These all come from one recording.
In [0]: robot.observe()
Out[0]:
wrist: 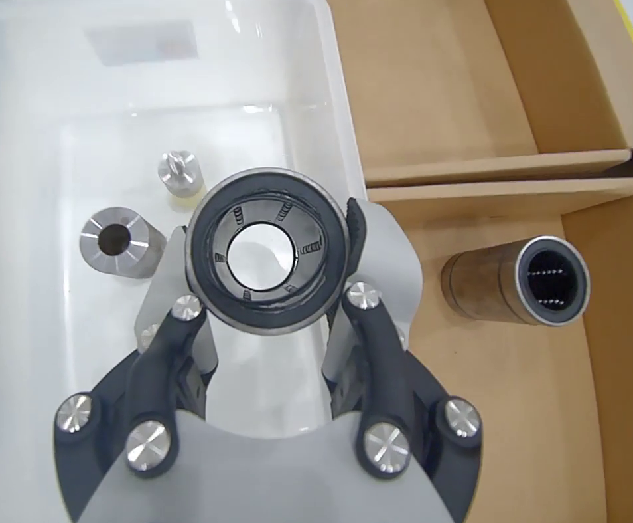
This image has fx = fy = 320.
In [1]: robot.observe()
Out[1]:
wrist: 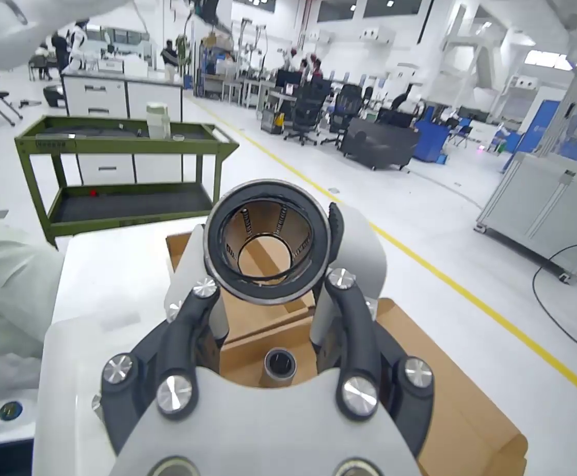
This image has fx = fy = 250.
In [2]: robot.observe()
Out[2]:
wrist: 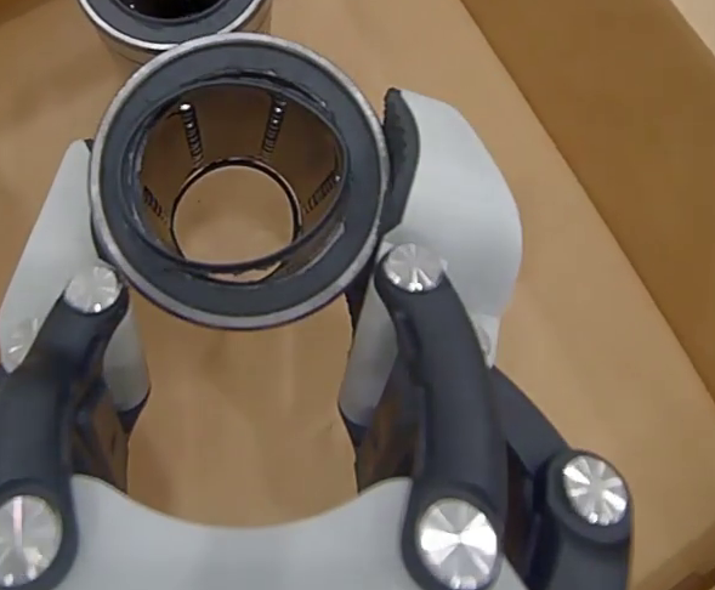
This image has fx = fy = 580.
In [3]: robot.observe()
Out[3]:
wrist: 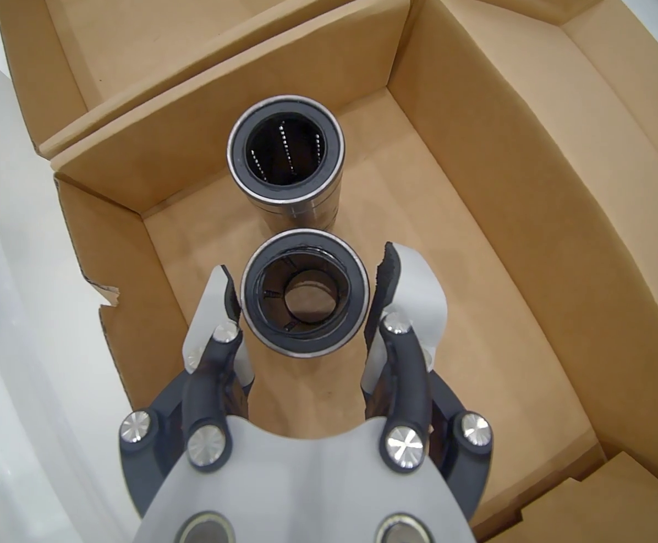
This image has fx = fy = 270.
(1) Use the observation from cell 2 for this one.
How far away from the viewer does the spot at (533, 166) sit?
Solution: 8.3 inches
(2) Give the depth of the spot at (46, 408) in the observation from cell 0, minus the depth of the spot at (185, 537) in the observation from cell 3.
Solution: 5.8 inches
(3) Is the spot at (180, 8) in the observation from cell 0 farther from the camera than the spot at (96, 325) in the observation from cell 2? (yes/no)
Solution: Yes
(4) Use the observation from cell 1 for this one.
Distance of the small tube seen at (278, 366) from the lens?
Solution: 16.1 inches
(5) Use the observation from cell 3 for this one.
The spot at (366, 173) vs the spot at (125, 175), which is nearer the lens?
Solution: The spot at (125, 175)
